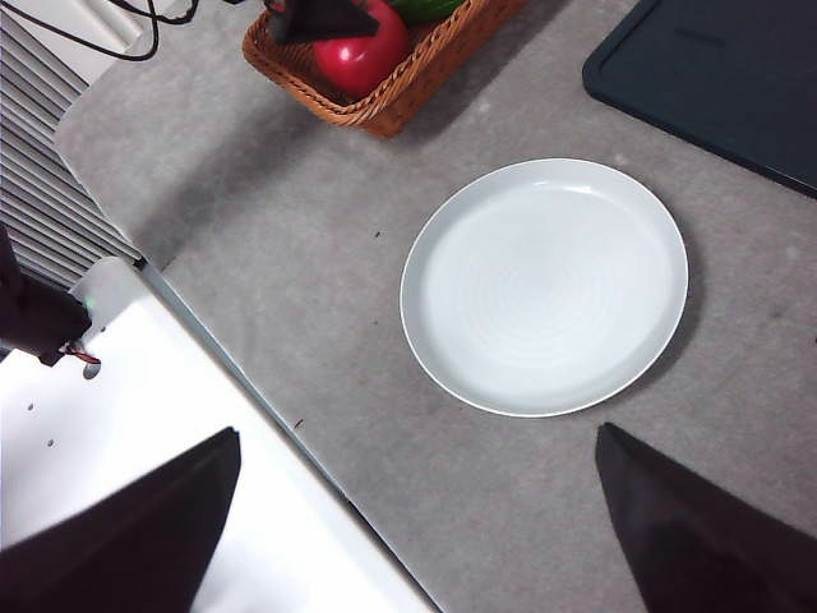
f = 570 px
[request] Which half of the frame is the better place to drop a tool that must not touch the white platform, right or left?
[reply] Right
[request] Were the photo reflected across its horizontal midline, where would the white platform end up, left or right?
[reply] Left
